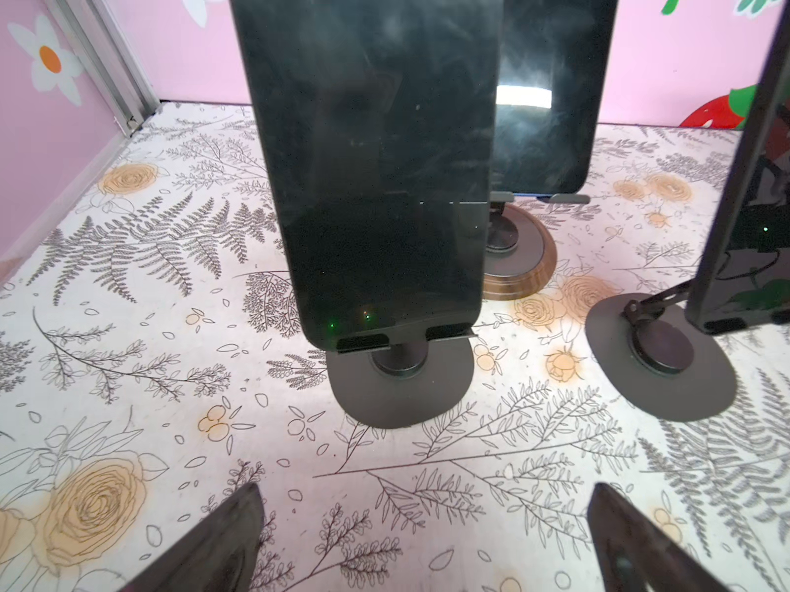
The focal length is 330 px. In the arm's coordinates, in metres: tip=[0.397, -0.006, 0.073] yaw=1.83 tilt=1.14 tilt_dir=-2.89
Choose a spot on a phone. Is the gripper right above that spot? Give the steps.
Phone: pixel (374, 77)
Going straight down, the gripper lands at: (422, 534)
Gap right in the image ≈ -0.016 m
Gap up in the image ≈ 0.088 m
Image right, in the arm's axes = (cos(yaw), sin(yaw)) = (cos(1.83), sin(1.83)) = (-0.256, 0.967)
Image up, in the arm's axes = (-sin(yaw), cos(yaw)) = (-0.967, -0.256)
Move = gap right × image right + gap up × image up = -0.016 × (-0.256, 0.967) + 0.088 × (-0.967, -0.256) = (-0.081, -0.038) m
Goal = tip + move = (0.397, -0.006) + (-0.081, -0.038) = (0.316, -0.044) m
Length of the move = √((-0.081)² + (-0.038)²) = 0.089 m
Lined up (within 0.02 m)? 0.089 ≥ 0.02, so no
